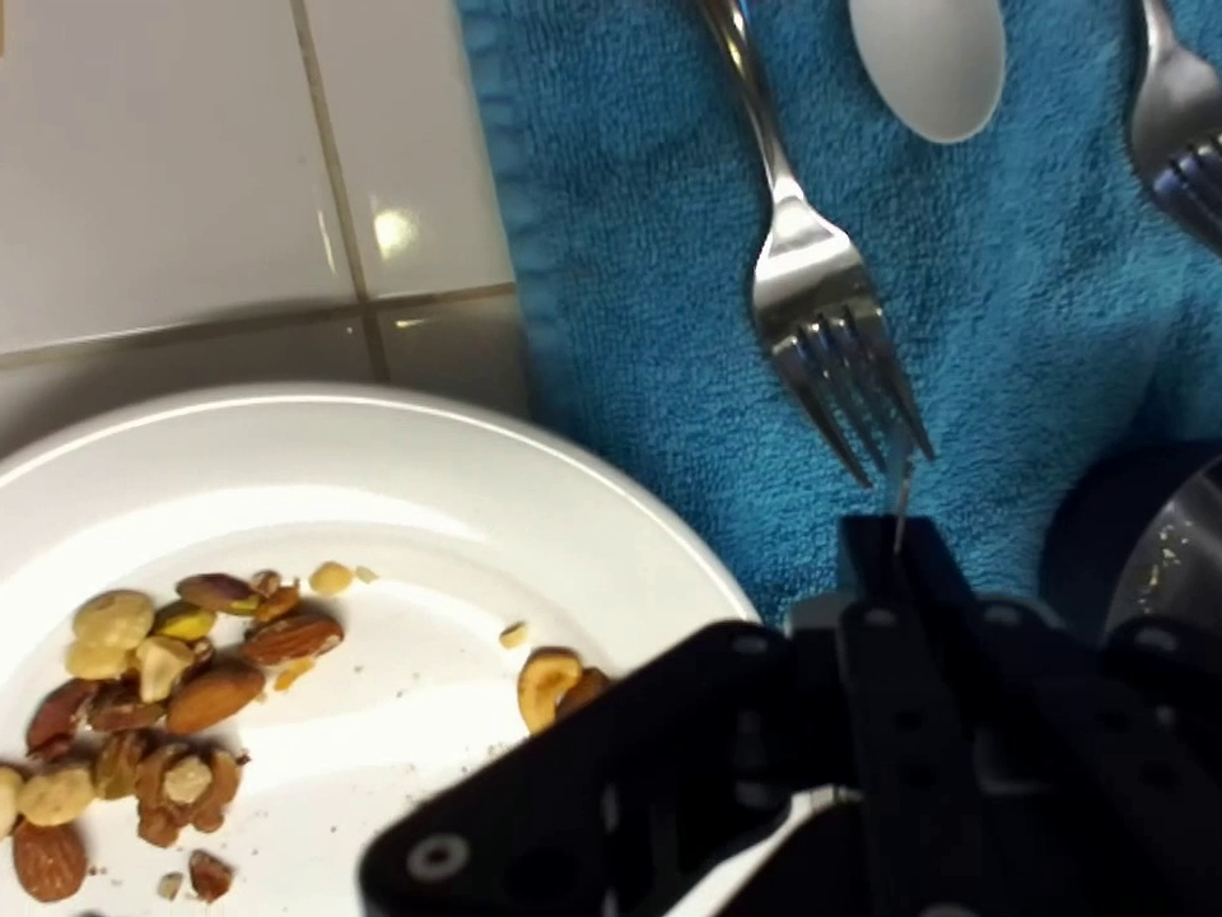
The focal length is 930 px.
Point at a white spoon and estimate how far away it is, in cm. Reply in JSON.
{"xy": [941, 65], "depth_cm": 21.0}
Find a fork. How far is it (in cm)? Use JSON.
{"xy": [819, 285], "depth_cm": 21.9}
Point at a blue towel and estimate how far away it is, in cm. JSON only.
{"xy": [653, 255], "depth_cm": 20.8}
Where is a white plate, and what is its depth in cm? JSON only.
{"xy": [322, 441], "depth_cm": 18.9}
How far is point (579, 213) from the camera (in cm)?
20.5
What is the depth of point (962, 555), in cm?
23.6
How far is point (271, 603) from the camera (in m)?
0.20
